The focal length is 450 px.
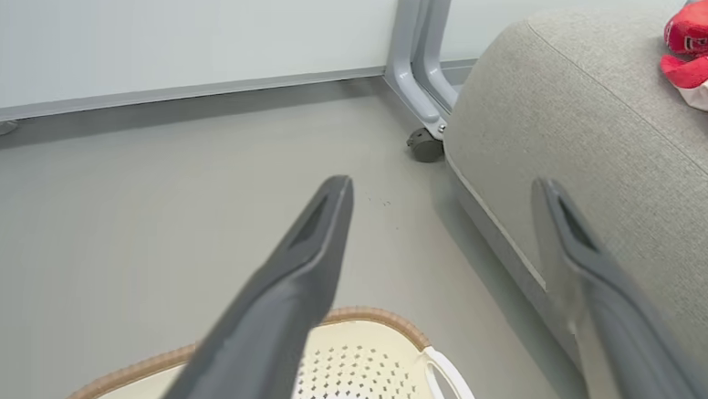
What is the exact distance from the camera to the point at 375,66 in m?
0.82

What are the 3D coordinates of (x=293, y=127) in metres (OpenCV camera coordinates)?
(-0.101, -0.124, 0.785)

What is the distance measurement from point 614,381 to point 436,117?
0.72 meters

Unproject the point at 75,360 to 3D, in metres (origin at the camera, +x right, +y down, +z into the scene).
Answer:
(-0.275, 0.160, 0.497)

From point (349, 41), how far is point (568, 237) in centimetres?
73.1

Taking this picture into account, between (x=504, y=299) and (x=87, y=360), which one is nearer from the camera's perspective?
(x=87, y=360)

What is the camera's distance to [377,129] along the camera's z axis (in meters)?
0.81

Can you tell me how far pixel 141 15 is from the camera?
597 mm

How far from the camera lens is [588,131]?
1.319 ft

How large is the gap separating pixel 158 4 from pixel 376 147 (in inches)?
14.81

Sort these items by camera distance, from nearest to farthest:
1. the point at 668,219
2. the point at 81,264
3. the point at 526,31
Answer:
the point at 668,219 → the point at 526,31 → the point at 81,264

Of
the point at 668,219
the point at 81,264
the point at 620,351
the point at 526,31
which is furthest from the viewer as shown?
the point at 81,264

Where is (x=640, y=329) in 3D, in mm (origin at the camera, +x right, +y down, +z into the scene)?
(43, 20, 62)

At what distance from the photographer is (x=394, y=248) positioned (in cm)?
63.7

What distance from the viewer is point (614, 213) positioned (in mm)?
382

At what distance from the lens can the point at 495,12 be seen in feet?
2.76

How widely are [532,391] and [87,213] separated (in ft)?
1.94

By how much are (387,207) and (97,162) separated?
41.1 cm

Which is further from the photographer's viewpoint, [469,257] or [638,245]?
[469,257]

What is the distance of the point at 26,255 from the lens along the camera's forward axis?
1.871ft

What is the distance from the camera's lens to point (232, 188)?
0.67 m

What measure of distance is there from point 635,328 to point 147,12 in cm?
66.8

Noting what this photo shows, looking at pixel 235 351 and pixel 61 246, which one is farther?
pixel 61 246
